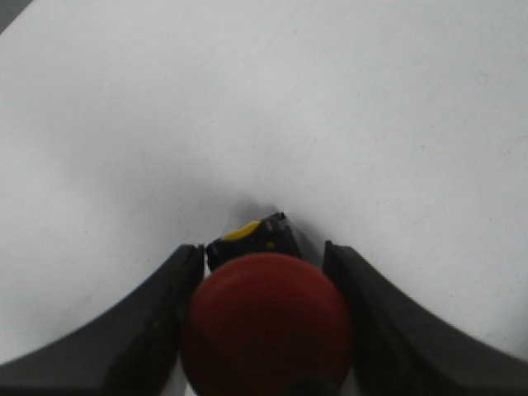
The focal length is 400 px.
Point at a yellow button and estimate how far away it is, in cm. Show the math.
Location: (248, 228)
Opposite edges: (222, 240), (259, 224)
Apparent size = √((259 − 222)² + (240 − 224)²) = 40 px
True size ≈ 1.3 cm
Distance = focal length × true size ÷ apparent size = 400 × 1.3 ÷ 40 = 13.0 cm
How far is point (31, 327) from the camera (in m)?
0.160
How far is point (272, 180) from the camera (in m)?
0.164
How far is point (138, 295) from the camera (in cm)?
8.9
